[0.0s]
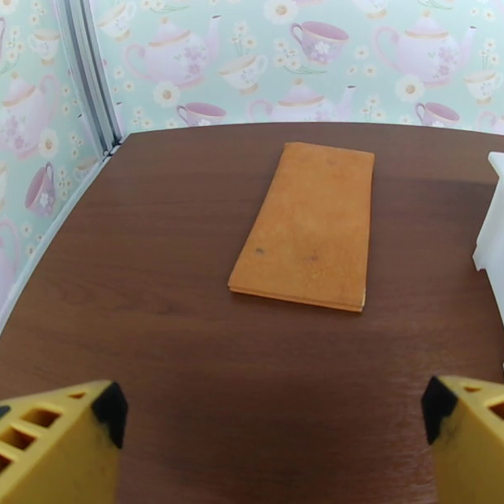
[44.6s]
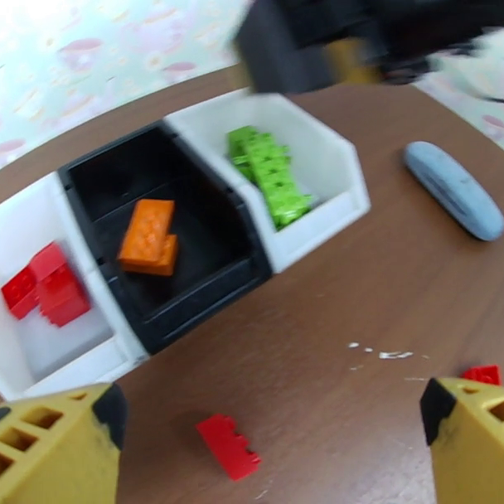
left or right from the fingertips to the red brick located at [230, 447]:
left
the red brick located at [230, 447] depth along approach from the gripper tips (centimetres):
5.5
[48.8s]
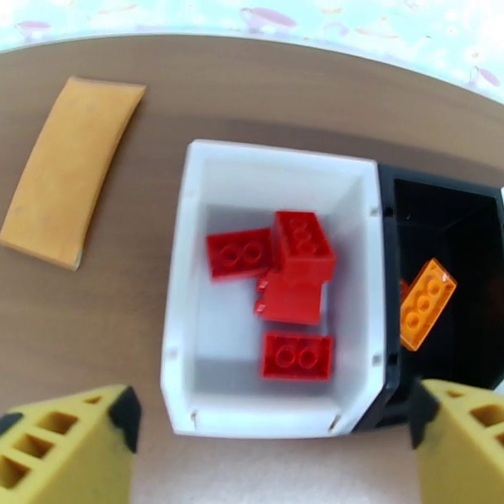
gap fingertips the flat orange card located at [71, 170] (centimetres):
25.1
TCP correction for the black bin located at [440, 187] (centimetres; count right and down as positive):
12.1, -1.7
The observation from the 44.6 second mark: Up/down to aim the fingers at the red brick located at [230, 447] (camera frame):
down
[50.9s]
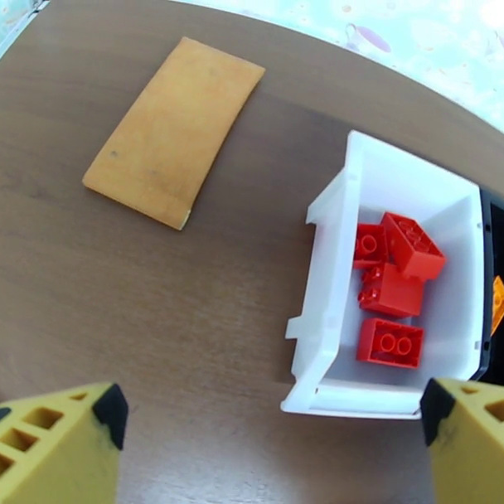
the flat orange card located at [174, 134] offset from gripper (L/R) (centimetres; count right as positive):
-7.2
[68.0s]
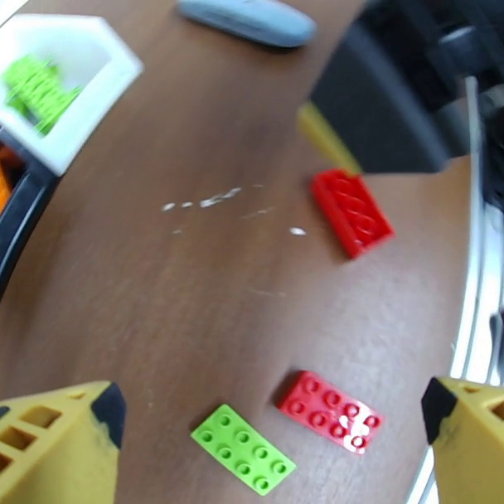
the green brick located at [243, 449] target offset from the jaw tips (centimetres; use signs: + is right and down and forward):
-1.6, 11.7, 4.9
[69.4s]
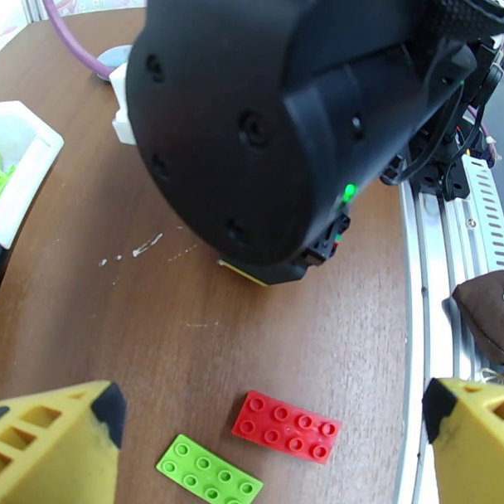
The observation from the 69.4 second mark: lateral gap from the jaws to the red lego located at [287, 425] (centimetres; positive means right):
1.1
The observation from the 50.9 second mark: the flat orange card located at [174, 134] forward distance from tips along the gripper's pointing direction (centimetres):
20.6
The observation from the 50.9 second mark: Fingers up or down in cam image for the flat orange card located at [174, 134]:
up
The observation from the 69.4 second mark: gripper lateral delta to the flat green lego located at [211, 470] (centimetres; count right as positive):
-3.7
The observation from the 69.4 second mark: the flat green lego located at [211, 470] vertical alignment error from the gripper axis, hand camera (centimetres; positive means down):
13.0
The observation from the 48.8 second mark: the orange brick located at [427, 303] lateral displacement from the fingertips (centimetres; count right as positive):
12.0
